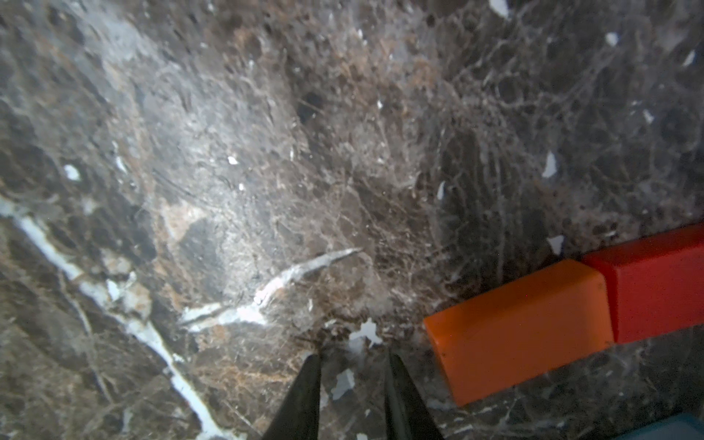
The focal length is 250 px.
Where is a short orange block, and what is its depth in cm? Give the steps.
Pixel: (536, 324)
Edges: (440, 363), (607, 295)
Apparent size = √((607 - 440)² + (363 - 295)²) = 180 px
Actual size ≈ 6.1 cm
Depth = focal length × actual size / apparent size = 250 × 6.1 / 180 = 8.5 cm
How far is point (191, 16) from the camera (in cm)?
7.5
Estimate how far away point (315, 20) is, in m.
0.076
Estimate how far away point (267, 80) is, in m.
0.079
